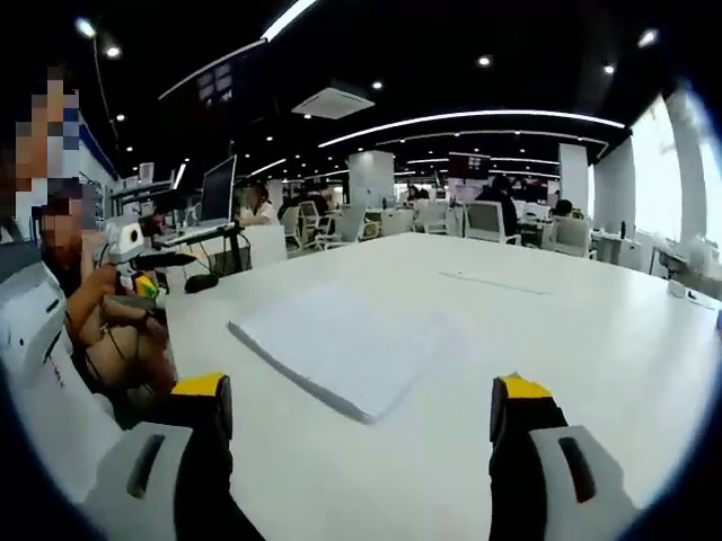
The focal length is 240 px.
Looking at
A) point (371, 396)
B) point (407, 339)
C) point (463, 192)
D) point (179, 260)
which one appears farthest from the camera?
point (463, 192)

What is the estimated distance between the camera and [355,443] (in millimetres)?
157

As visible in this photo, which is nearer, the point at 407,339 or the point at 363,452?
the point at 363,452

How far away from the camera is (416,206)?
3.856 metres

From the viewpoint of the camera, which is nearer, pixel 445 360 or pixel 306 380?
pixel 306 380

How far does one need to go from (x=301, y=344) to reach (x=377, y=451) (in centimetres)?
18.3

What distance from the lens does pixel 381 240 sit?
106.7 cm

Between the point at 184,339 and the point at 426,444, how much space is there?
370 mm

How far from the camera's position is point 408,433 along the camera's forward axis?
0.164 meters

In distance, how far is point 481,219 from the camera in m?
2.098

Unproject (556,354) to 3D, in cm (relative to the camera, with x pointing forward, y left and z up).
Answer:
(22.1, -25.9, -10.8)

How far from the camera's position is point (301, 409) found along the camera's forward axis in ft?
0.635

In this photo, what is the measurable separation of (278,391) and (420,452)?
0.153 m

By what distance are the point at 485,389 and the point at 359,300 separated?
285mm

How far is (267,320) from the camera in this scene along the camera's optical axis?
36.2cm

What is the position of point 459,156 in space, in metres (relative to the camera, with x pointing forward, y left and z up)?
(2.579, -1.256, 1.501)

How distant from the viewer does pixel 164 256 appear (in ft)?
1.193
